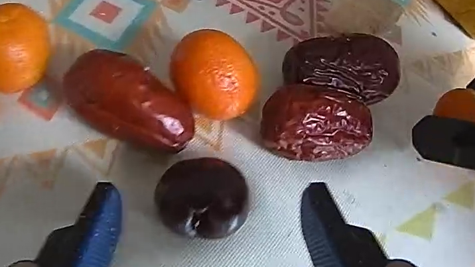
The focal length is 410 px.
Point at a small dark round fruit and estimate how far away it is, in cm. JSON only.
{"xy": [202, 197], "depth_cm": 11.8}
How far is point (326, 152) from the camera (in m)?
0.144
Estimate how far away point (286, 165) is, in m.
0.152
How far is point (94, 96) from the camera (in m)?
0.132
